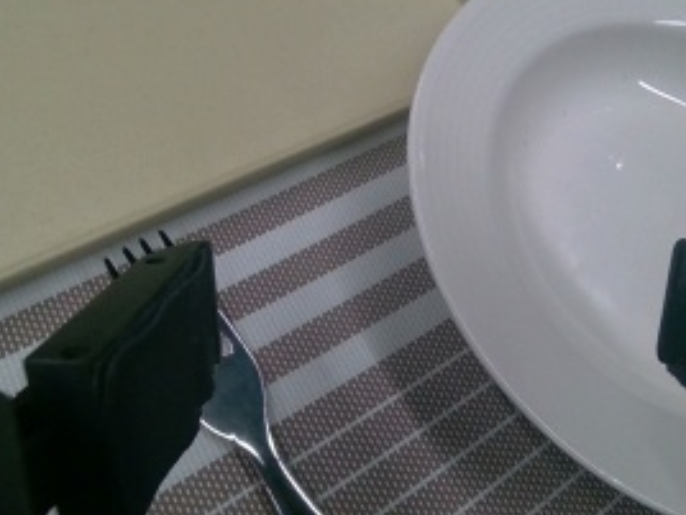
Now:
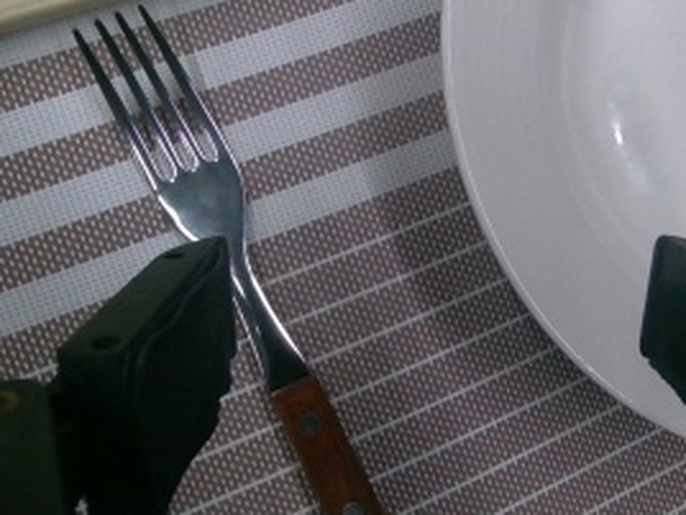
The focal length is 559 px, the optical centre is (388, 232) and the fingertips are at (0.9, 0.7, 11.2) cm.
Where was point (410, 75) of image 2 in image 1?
[390, 251]
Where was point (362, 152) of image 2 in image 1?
[360, 323]
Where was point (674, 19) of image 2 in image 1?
[594, 172]
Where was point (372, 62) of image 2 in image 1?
[356, 246]
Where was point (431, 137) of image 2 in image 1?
[418, 300]
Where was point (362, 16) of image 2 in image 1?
[341, 211]
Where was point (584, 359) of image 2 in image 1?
[608, 473]
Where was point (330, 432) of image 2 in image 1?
out of view
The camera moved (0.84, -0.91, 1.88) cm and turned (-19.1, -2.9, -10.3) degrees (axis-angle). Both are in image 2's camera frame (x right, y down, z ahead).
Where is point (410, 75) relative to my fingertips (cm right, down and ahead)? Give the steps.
In image 1: (390, 251)
Lens distortion: small
Without the rotation = (390, 251) rotated by (19.1, 2.9, 10.3) degrees = (433, 63)
Shift in x = 433 - 410 = 23 px
Pixels from centre = 433 - 388 = 45 px
Depth = (focal length × move right - pixels from centre × move ahead) / shift = (559 × 0.84 - 45 × 1.88) / 23 = (469.56 - 84.6) / 23 = 384.96 / 23 = 16.7 cm
Right of the camera = (x - centre x) × depth / focal length = (410 - 388) × 16.7 / 559 = 0.7 cm
Down from the camera = (y - centre y) × depth / focal length = (75 - 232) × 16.7 / 559 = -4.7 cm
From the fingertips = (right, down, depth) - fingertips = (0.7, -4.7, 16.7) - (0.9, 0.7, 11.2) = (-0.2, -5.4, 5.5) cm
Between the fingers? no
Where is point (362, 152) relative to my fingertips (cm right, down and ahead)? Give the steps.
In image 1: (360, 323)
Lens distortion: small
Without the rotation = (360, 323) rotated by (19.1, 2.9, 10.3) degrees = (389, 132)
Shift in x = 389 - 362 = 27 px
Pixels from centre = 389 - 388 = 1 px
Depth = (focal length × move right - pixels from centre × move ahead) / shift = (559 × 0.84 - 1 × 1.88) / 27 = (469.56 - 1.88) / 27 = 467.68 / 27 = 17.3 cm
Right of the camera = (x - centre x) × depth / focal length = (362 - 388) × 17.3 / 559 = -0.8 cm
Down from the camera = (y - centre y) × depth / focal length = (152 - 232) × 17.3 / 559 = -2.5 cm
From the fingertips = (right, down, depth) - fingertips = (-0.8, -2.5, 17.3) - (0.9, 0.7, 11.2) = (-1.7, -3.2, 6.1) cm
Between the fingers? no
